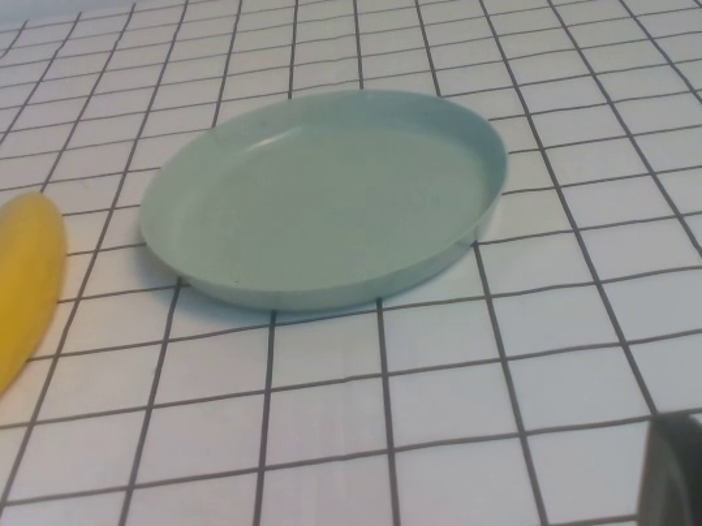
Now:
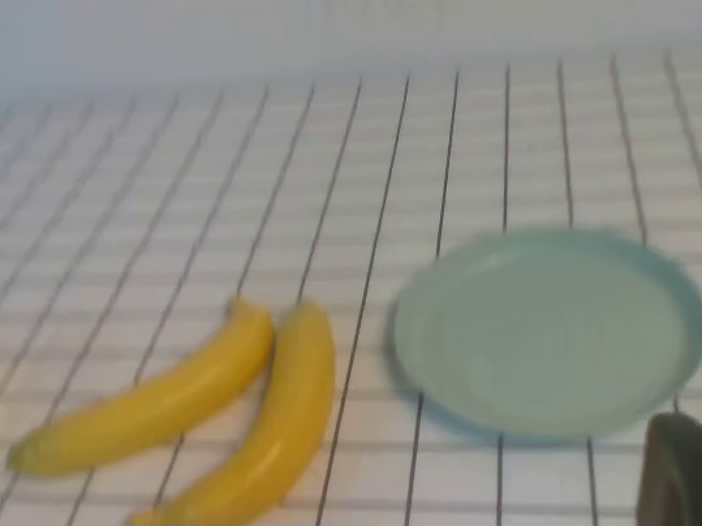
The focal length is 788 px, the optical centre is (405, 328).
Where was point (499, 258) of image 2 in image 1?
[277, 139]
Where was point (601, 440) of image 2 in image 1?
[392, 300]
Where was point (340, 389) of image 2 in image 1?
[74, 290]
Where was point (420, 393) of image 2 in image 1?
[177, 282]
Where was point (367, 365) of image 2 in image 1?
[112, 262]
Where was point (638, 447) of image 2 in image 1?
[437, 301]
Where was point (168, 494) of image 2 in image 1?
out of view
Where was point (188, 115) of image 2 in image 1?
out of view
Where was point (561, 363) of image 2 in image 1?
[347, 230]
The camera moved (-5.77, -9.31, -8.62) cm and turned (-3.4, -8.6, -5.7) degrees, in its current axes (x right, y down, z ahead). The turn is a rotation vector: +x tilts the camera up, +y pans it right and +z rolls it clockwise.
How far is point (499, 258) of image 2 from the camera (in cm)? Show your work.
Match in image 1: (277, 139)
Lens distortion: small
Without the rotation = (277, 139) rotated by (3.4, 8.6, 5.7) degrees = (417, 85)
Parallax in y = 85 - 258 = -173 px
Pixels from centre = 85 - 328 = -243 px
Depth = (focal length * move down - pixels from centre * move ahead) / parallax = (788 * (-9.31) - (-243) * (-8.62)) / (-173) = (-7336.28 - 2094.66) / (-173) = -9430.94 / (-173) = 54.5 cm
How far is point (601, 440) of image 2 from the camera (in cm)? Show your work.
Match in image 1: (392, 300)
Lens distortion: small
Without the rotation = (392, 300) rotated by (3.4, 8.6, 5.7) degrees = (516, 257)
Parallax in y = 257 - 440 = -183 px
Pixels from centre = 257 - 328 = -71 px
Depth = (focal length * move down - pixels from centre * move ahead) / parallax = (788 * (-9.31) - (-71) * (-8.62)) / (-183) = (-7336.28 - 612.02) / (-183) = -7948.3 / (-183) = 43.4 cm
